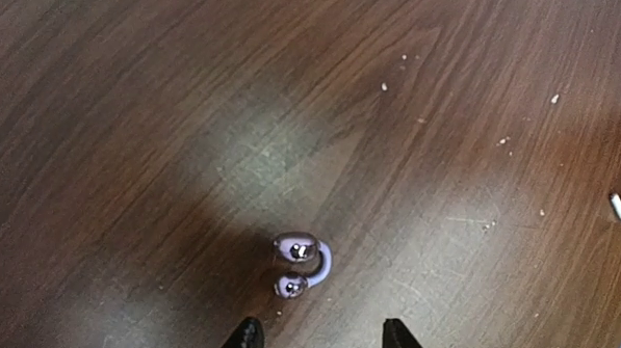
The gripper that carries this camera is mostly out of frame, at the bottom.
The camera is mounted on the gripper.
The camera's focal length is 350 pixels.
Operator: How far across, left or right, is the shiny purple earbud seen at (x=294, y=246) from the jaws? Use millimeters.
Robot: For the shiny purple earbud seen at (x=294, y=246): 12 millimeters left.
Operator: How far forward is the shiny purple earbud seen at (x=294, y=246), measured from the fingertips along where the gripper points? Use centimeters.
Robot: Looks like 5.4 centimeters.
